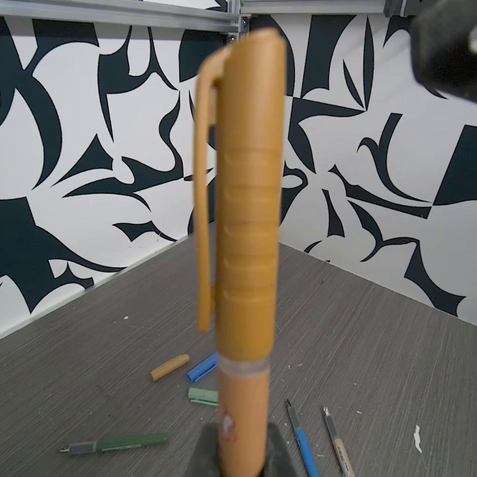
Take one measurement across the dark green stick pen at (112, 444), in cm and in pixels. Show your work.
True size ≈ 12.1 cm
Opposite edges: (59, 451), (167, 437)
Apparent size = √((167 − 59)² + (451 − 437)²) = 109 px
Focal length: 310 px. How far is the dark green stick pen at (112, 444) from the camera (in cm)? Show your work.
Depth = focal length × true size ÷ apparent size = 310 × 12.1 ÷ 109 = 34.4 cm
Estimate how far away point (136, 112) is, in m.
0.58
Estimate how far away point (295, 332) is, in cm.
52.5
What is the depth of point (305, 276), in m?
0.66
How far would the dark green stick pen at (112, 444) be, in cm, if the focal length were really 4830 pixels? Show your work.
Depth = focal length × true size ÷ apparent size = 4830 × 12.1 ÷ 109 = 536.2 cm
